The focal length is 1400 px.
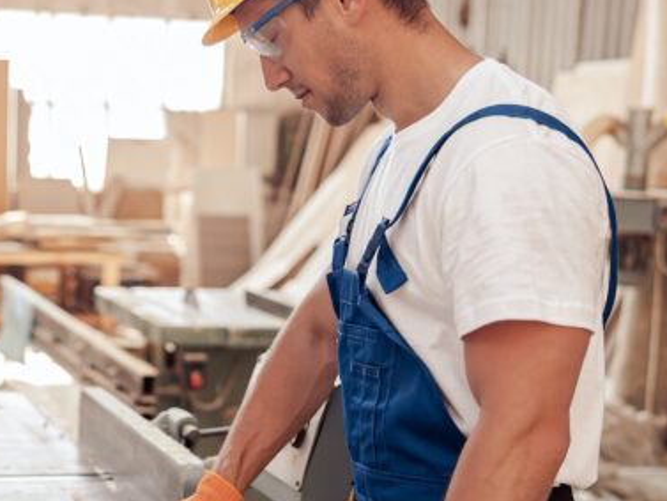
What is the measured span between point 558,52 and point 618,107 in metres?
1.56

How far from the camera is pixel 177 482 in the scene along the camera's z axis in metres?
2.19

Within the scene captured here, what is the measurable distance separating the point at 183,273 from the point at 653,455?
4742 mm

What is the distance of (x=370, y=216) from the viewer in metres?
1.72

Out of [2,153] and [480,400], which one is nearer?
[480,400]

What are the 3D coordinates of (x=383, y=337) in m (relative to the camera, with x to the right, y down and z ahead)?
(0.06, 0.10, 1.64)

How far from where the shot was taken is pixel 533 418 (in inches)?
56.4

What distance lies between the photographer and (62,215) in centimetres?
1040

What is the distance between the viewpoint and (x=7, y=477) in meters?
2.51

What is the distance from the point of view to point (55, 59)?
11.2 meters

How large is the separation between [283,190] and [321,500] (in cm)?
853

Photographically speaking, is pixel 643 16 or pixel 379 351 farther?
pixel 643 16

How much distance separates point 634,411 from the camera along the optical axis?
6.11 metres

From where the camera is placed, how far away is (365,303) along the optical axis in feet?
5.43

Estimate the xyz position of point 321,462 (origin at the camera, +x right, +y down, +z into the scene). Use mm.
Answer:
(-20, 347, 2288)

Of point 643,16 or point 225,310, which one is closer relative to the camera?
point 225,310

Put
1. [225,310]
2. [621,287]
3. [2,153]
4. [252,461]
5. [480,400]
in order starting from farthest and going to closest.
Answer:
[2,153], [621,287], [225,310], [252,461], [480,400]

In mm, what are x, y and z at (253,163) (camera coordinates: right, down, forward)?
(-620, -665, 10916)

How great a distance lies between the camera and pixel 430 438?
1617 mm

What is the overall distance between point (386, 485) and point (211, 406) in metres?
3.23

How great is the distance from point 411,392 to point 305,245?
718 centimetres

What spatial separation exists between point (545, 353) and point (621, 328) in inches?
212

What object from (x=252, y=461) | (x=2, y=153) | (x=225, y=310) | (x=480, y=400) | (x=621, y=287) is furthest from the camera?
(x=2, y=153)
